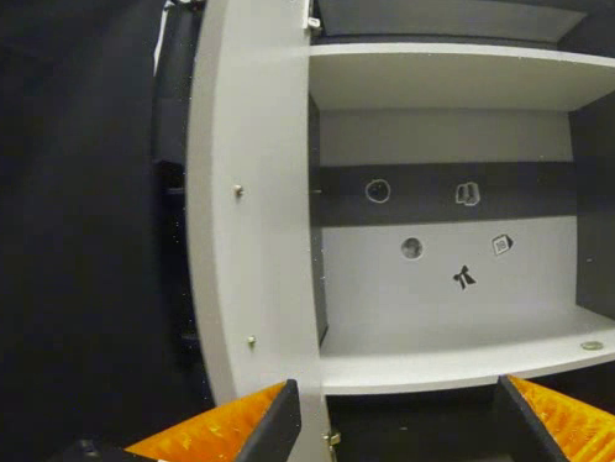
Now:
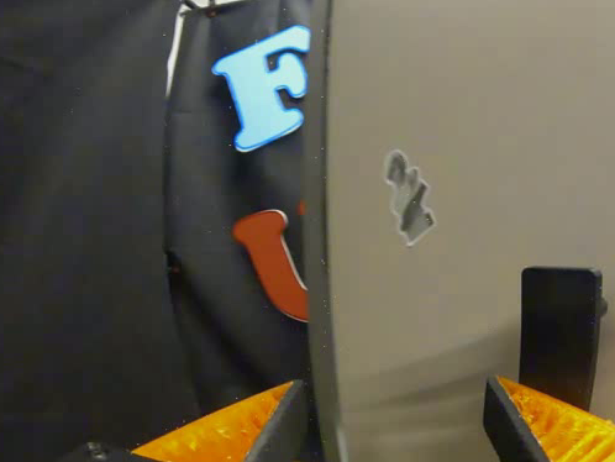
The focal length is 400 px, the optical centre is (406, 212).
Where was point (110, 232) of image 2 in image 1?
[104, 205]
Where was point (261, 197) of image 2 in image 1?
hidden
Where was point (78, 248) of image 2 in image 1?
[76, 219]
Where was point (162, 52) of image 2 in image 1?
[149, 44]
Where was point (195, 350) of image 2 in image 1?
[177, 317]
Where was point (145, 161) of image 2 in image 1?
[134, 143]
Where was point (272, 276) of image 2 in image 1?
hidden
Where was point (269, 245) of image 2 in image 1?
hidden
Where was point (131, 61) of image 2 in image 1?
[122, 54]
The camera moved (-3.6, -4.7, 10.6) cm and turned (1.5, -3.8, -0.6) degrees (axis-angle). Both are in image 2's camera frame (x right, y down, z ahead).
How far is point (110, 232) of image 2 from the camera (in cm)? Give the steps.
In image 1: (104, 205)
Lens distortion: too large to triangulate
Depth by eye ≈ 59.0 cm
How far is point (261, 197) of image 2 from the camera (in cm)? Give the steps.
In image 1: hidden, so can't triangulate
Depth by eye ≈ 85.3 cm
